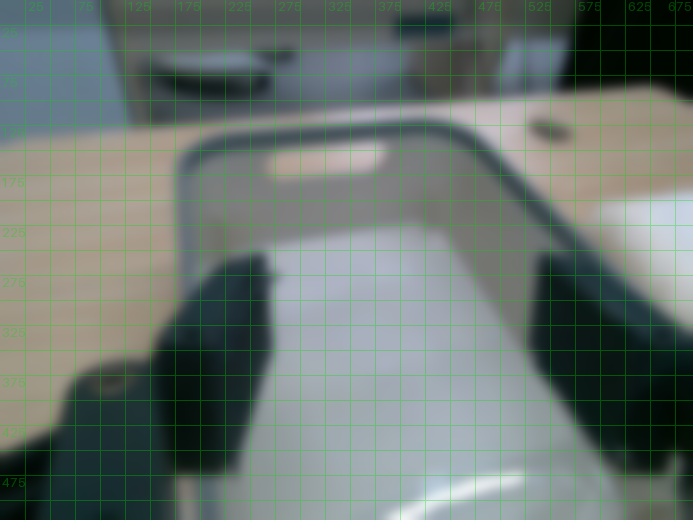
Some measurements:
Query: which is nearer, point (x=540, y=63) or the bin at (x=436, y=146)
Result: The bin at (x=436, y=146)
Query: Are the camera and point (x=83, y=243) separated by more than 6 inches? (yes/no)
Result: Yes
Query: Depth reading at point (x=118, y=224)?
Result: Roughly 14.0 inches
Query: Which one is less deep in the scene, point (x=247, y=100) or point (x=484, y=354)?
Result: Point (x=484, y=354)
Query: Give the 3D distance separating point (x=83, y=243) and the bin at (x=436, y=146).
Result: Roughly 10.3 inches
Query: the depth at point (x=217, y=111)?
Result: Roughly 66.9 inches
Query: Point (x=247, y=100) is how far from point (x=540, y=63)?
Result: Roughly 43.9 inches
